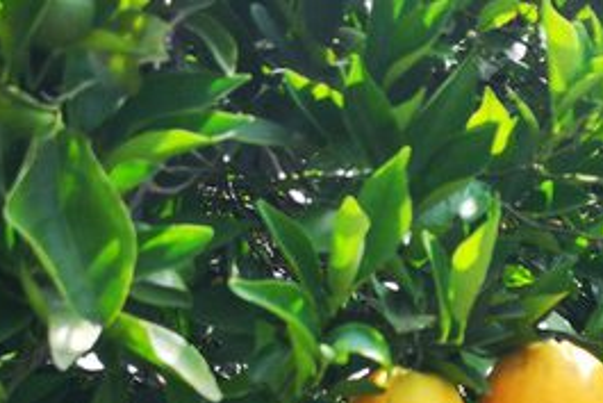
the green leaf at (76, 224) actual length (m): 0.086
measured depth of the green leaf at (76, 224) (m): 0.887
